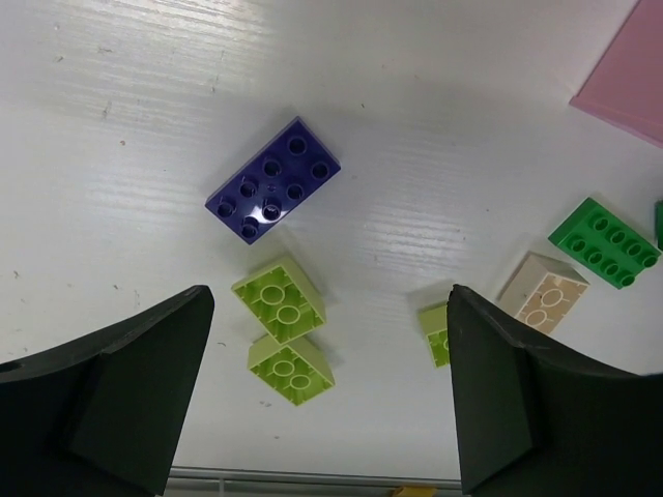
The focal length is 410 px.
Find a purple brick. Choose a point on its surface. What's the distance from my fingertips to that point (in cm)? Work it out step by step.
Where the fingertips would meet: pixel (314, 297), depth ~ 14.9 cm
Purple brick: pixel (293, 165), depth ~ 19.4 cm
Forward = object depth - fingertip depth = 19.4 - 14.9 = 4.5 cm
Right of the fingertips ~ -1.2 cm
Down from the fingertips ~ -5.8 cm
Total distance = sqrt(forward**2 + right**2 + down**2) = sqrt(4.5**2 + (-1.2)**2 + (-5.8)**2) = 7.4 cm
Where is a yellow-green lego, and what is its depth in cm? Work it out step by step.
Position in the image: (293, 368)
Edges: (259, 339), (324, 391)
Apparent size = sqrt((324 - 259)**2 + (391 - 339)**2) = 83 px
Real size ~ 5.3 cm
Distance from the camera = focal length * real size / apparent size = 410 * 5.3 / 83 = 26.2 cm
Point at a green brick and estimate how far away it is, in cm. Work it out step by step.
Position in the image: (593, 235)
Edges: (588, 268), (623, 222)
Apparent size = sqrt((623 - 588)**2 + (268 - 222)**2) = 58 px
Real size ~ 3.1 cm
Distance from the camera = focal length * real size / apparent size = 410 * 3.1 / 58 = 21.9 cm
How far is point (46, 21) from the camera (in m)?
0.164
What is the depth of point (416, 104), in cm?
19.3
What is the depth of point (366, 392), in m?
0.295
